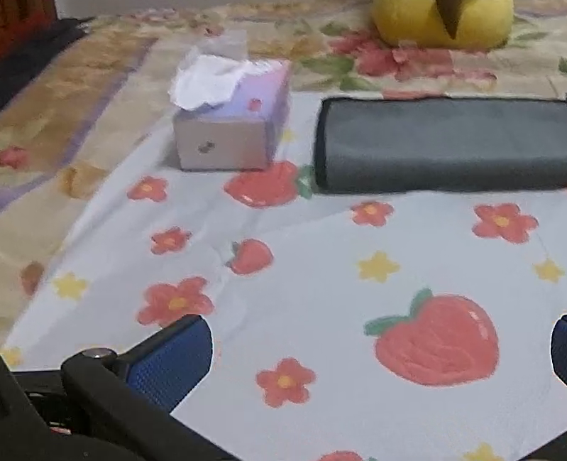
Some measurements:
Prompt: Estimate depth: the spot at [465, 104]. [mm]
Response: That's 570 mm.

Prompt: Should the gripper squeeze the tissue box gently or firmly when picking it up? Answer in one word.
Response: Gently

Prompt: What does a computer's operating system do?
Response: It manages the computer's hardware and lets other programs run.

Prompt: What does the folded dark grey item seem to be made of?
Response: Soft fabric

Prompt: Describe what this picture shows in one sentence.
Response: A gripper is held over a white cloth printed with red fruit, flowers and yellow stars, with a tissue box, a folded dark grey item and part of a yellow object further back.

